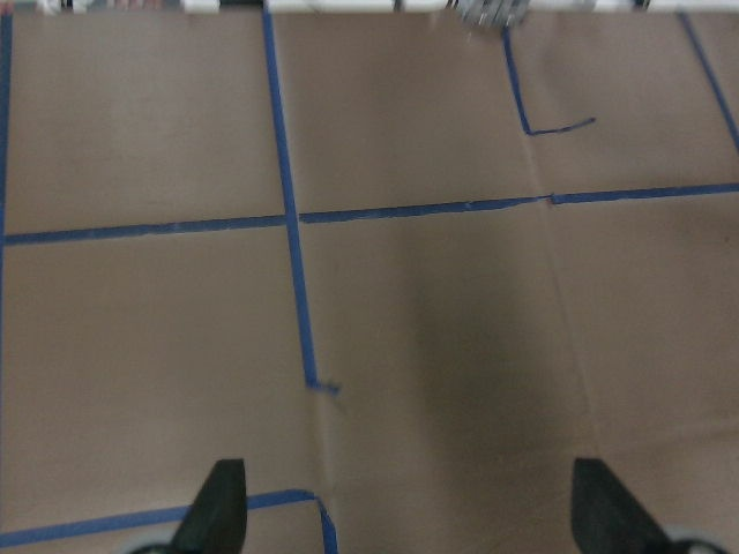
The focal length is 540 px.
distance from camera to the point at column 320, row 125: 0.538 meters
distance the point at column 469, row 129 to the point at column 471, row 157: 0.035 meters
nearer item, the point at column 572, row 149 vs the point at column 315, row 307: the point at column 315, row 307
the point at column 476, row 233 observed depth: 0.521 meters
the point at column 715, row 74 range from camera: 0.623 meters
